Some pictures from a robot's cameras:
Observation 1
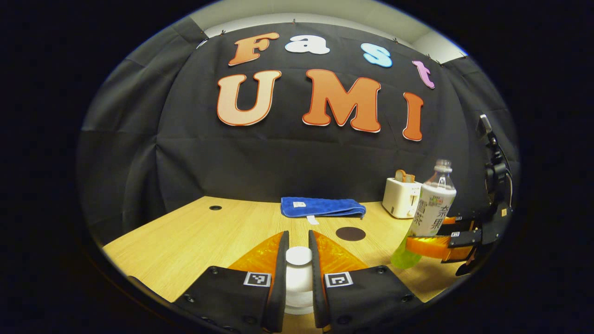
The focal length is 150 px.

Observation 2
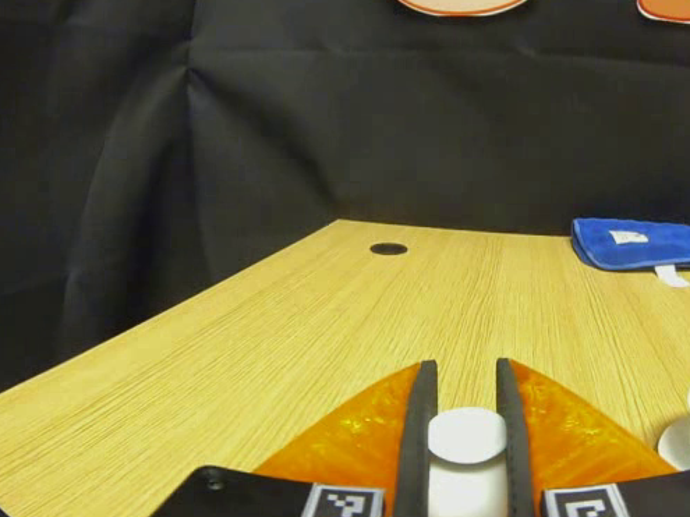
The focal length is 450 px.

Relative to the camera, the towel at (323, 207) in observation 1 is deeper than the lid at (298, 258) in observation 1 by forty-nine centimetres.
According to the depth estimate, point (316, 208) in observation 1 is fifty-seven centimetres from the camera.
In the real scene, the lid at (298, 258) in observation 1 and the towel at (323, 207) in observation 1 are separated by fifty-one centimetres, point to point.
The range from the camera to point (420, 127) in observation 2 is sixty-seven centimetres.
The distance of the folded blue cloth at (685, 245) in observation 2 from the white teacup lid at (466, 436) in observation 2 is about sixty-one centimetres.
